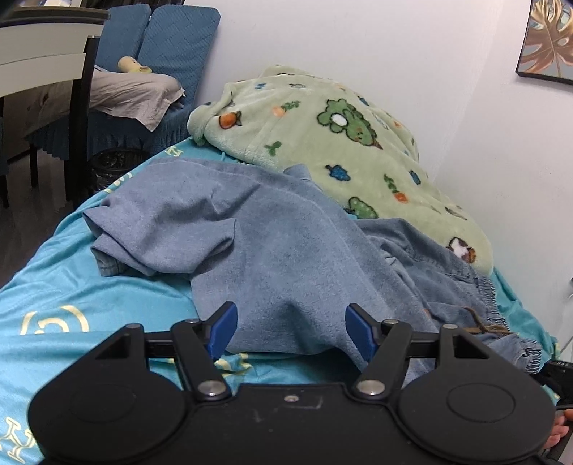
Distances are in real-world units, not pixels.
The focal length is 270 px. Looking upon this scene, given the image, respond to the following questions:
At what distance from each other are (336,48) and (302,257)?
1081 mm

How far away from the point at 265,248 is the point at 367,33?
1132 millimetres

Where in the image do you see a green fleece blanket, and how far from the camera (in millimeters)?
(340,142), 615 millimeters

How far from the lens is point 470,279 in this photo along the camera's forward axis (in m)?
0.425

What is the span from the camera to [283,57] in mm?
976

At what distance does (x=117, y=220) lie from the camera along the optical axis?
23.5 centimetres

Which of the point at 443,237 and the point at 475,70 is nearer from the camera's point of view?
the point at 443,237

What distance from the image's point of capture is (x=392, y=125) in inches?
37.19

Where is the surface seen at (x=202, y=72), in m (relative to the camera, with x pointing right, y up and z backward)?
(-0.378, 0.728, -1.018)

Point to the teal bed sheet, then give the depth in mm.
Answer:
[86,293], 203 mm

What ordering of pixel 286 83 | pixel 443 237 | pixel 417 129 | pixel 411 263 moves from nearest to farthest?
pixel 411 263
pixel 443 237
pixel 286 83
pixel 417 129

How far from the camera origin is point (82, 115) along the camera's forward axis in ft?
1.681

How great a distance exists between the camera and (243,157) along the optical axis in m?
0.589

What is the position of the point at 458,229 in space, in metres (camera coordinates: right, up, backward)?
(0.420, 0.012, -0.563)

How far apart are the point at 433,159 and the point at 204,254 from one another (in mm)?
1256

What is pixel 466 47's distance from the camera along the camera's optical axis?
0.825 metres

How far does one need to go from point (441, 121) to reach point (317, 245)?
1.190 metres

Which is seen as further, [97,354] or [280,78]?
[280,78]

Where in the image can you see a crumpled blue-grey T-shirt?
(249,229)

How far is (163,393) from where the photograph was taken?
52mm

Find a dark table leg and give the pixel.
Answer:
(81, 124)
